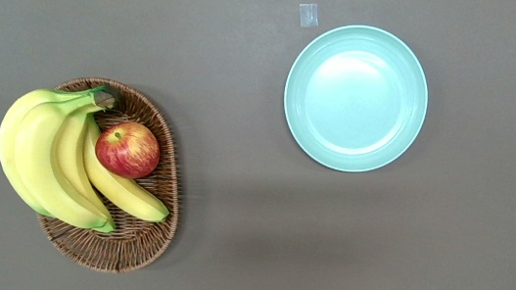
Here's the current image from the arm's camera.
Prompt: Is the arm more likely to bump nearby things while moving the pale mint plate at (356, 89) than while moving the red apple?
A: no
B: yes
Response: B

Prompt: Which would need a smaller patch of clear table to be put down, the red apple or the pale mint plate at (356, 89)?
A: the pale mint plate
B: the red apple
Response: B

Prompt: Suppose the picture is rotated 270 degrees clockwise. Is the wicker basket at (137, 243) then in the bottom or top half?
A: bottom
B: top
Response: A

